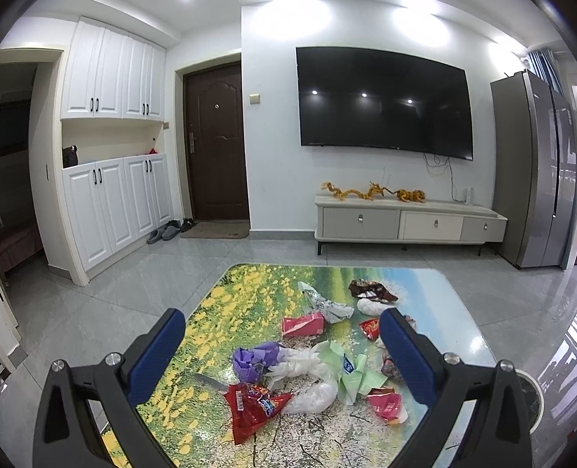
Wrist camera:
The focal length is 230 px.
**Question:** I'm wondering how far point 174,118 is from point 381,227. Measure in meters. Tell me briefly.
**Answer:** Best guess: 2.51 m.

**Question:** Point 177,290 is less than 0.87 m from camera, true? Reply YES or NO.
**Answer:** NO

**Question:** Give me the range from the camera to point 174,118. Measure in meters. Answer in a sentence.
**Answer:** It's about 2.25 m away.

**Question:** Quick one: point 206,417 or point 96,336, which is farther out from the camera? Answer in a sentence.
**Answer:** Point 96,336 lies farther out.

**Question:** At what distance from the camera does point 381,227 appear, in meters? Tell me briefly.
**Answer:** About 1.62 m from the camera.

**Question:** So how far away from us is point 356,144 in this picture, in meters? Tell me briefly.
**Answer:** Close to 1.67 m.

